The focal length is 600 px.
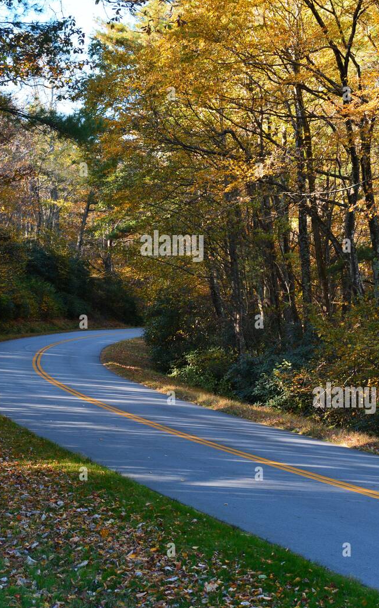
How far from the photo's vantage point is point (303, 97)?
70.3 feet

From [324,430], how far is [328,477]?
15.9ft

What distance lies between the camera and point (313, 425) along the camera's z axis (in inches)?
622

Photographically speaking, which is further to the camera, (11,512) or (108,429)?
(108,429)

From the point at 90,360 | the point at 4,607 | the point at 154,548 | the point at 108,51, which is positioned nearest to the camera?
the point at 4,607

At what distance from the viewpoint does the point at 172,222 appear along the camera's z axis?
24834 millimetres

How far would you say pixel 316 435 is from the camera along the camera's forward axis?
1490 cm

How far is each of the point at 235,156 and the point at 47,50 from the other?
799cm

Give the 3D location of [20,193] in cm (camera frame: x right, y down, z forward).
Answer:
(-587, -384, 2054)

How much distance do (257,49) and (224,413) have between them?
10.3 meters

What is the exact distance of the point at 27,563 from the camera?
6.52m

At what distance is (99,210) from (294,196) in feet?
44.3

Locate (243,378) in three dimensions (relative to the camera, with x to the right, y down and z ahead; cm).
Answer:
(202, 278, 2282)

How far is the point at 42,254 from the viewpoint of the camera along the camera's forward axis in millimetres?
52799

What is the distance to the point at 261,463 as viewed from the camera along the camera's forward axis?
1124 centimetres

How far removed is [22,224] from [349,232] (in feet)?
157

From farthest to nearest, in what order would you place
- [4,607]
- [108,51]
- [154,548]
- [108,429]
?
[108,51] → [108,429] → [154,548] → [4,607]

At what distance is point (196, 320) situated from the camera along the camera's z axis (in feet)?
98.7

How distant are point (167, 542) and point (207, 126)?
53.4ft

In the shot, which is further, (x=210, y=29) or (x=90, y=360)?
(x=90, y=360)

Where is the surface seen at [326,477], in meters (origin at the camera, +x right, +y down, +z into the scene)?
(2.31, 2.93, 10.44)

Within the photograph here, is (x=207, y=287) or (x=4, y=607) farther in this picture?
(x=207, y=287)

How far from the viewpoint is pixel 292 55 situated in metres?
16.1
